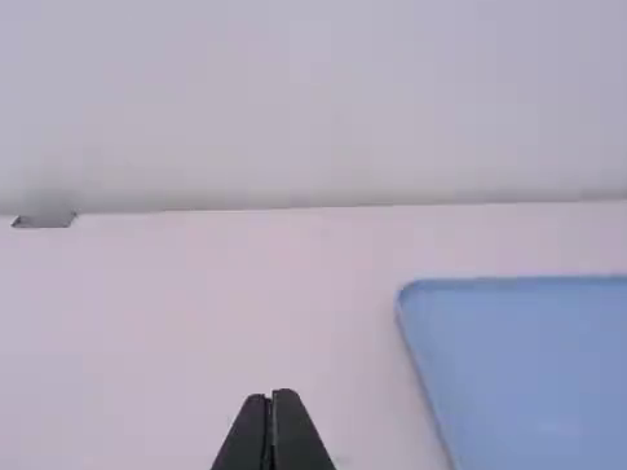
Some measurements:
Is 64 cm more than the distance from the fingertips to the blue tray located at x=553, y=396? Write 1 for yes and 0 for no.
1

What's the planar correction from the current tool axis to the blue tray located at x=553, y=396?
right: 19.0 cm, then down: 17.5 cm

